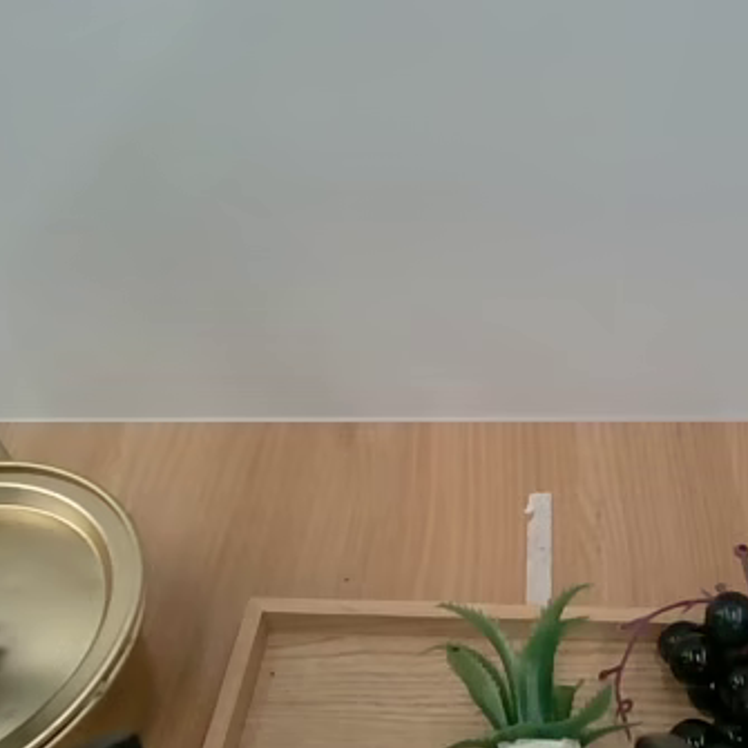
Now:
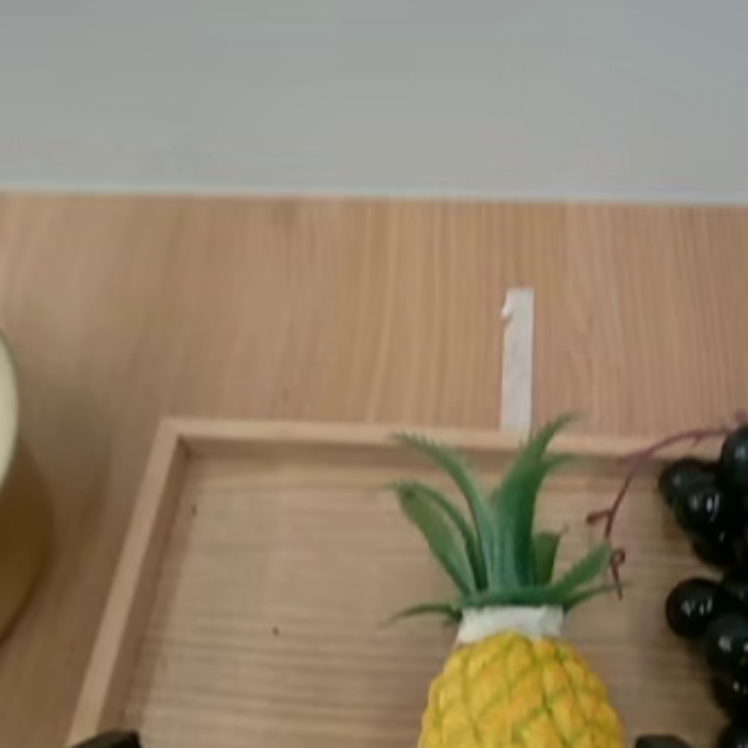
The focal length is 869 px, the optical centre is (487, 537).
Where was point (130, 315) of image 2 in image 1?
[220, 517]
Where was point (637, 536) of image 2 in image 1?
[642, 690]
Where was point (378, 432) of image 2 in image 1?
[424, 606]
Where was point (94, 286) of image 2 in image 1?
[192, 495]
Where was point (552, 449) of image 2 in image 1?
[569, 612]
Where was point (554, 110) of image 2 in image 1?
[564, 354]
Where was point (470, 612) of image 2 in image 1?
[503, 745]
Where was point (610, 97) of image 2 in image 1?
[607, 343]
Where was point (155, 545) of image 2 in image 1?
[241, 700]
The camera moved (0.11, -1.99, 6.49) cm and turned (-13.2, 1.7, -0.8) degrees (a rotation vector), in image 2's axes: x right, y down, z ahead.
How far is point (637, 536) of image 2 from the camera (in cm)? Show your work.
In image 1: (642, 690)
Lens distortion: small
Corrected for the turn = (642, 690) rotated by (13.2, -1.7, 0.8) degrees = (613, 490)
Parallax in y = 490 − 536 = -46 px
Pixels from centre = 490 − 537 = -47 px
Depth = (focal length × move down − pixels from centre × move ahead) ÷ parallax = (869 × (-1.99) − (-47) × 6.49) ÷ (-46) = (-1729.31 − (-305.03)) ÷ (-46) = -1424.28 ÷ (-46) = 31.0 cm
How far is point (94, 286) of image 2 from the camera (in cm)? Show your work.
In image 1: (192, 495)
Lens distortion: small
Corrected for the turn = (192, 495) rotated by (13.2, -1.7, 0.8) degrees = (153, 282)
Parallax in x = 153 − 94 = 59 px
Pixels from centre = 153 − 487 = -334 px
Depth = (focal length × move right − pixels from centre × move ahead) ÷ parallax = (869 × 0.11 − (-334) × 6.49) ÷ 59 = (95.59 − (-2167.66)) ÷ 59 = 2263.25 ÷ 59 = 38.4 cm
